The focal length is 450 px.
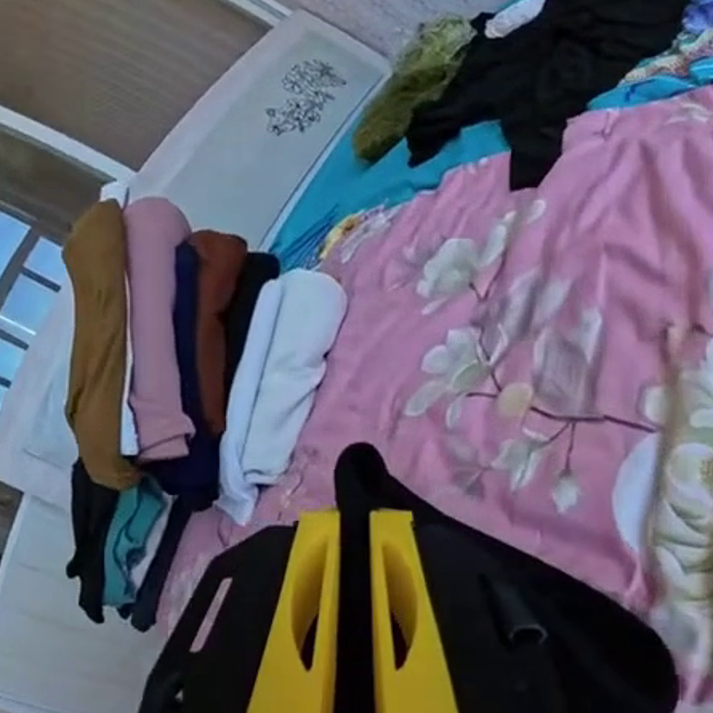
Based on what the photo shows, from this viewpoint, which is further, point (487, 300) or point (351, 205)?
point (351, 205)

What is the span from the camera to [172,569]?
2.037 feet

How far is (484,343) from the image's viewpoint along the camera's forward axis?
35.4 cm

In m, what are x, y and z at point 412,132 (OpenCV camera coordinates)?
(0.093, -0.389, 0.749)

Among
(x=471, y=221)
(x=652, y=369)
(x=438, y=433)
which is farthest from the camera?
(x=471, y=221)

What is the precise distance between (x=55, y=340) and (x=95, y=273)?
762 mm

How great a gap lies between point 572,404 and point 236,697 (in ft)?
0.836

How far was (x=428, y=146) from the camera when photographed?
2.404ft

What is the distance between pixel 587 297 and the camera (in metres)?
0.289

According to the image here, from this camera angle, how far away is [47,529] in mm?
1029

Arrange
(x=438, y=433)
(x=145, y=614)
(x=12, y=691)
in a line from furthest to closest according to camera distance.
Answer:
(x=12, y=691) → (x=145, y=614) → (x=438, y=433)

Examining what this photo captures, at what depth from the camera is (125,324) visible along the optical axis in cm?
42.7

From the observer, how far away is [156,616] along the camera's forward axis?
0.606 m

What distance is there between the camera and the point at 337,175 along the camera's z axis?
3.894 ft

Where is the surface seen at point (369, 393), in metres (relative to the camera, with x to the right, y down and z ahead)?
(0.013, 0.035, 0.440)

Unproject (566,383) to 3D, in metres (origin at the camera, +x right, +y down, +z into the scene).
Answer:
(0.132, 0.011, 0.269)

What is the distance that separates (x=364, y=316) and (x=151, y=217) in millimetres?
267

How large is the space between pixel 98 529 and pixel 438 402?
23.36 inches

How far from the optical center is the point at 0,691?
2.846 ft

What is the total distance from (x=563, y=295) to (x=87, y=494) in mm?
748

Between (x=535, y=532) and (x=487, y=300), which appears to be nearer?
(x=535, y=532)

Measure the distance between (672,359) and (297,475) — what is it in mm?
360
